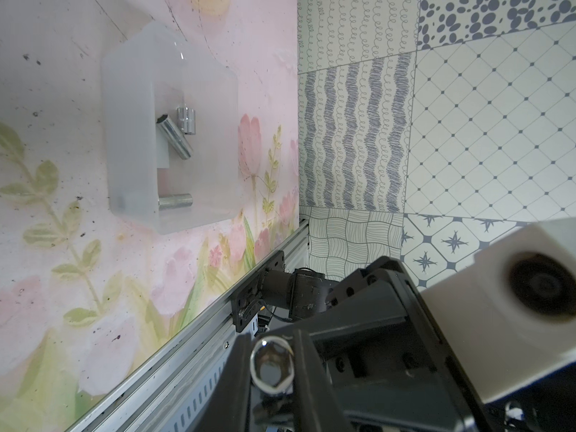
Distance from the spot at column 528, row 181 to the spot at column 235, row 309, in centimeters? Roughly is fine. Around 64 centimeters
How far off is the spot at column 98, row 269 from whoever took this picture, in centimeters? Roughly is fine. Around 20 centimeters
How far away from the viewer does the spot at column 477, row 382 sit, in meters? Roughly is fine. Around 0.12 meters
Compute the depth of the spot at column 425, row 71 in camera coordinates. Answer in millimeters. Around 566 millimeters
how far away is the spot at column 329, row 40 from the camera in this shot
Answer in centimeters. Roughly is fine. Around 62 centimeters
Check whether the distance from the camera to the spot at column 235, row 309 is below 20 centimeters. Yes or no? No
